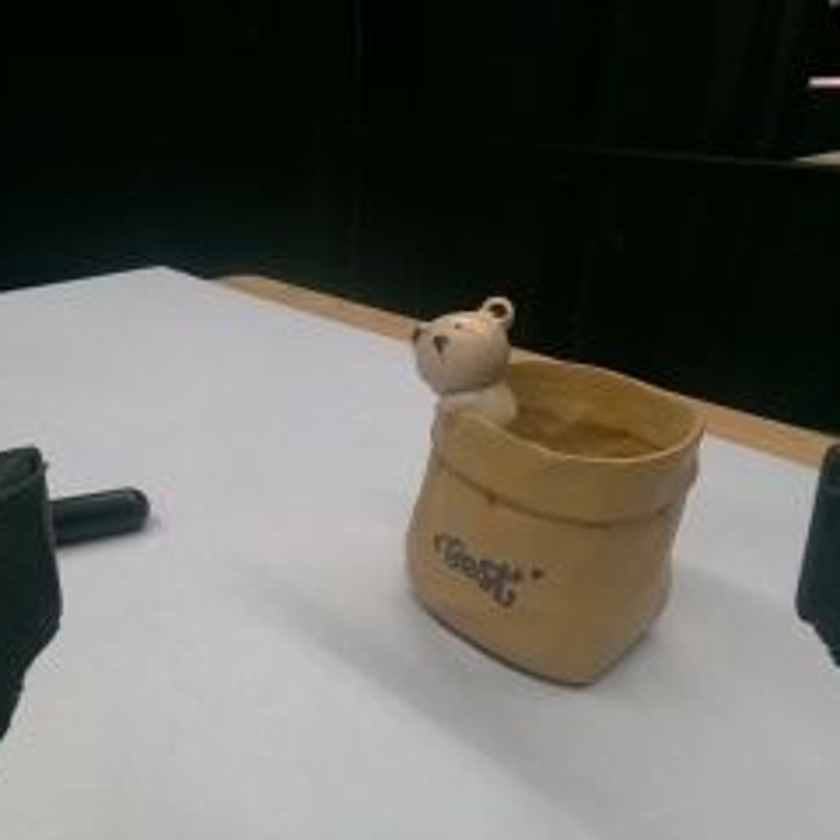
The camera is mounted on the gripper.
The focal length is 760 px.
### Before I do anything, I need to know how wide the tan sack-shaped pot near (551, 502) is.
Best guess: 75mm.

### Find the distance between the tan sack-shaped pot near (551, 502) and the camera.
204mm, roughly.

